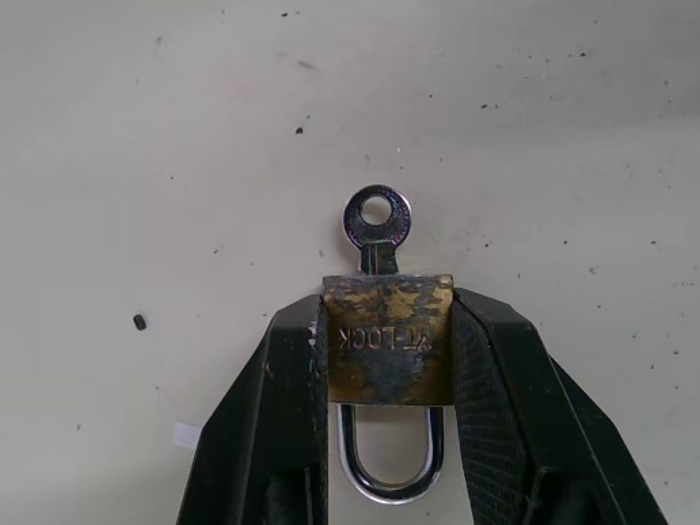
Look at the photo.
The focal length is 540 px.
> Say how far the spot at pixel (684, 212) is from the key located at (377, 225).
6.3 cm or so.
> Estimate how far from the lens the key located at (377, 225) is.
Depth: 10.2 cm.
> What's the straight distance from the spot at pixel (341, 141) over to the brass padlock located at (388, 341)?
~4.6 cm
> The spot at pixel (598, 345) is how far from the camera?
The spot at pixel (598, 345) sits about 10.7 cm away.
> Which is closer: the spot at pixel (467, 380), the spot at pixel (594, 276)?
Going with the spot at pixel (467, 380).
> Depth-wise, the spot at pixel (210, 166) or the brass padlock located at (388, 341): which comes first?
The brass padlock located at (388, 341), it seems.
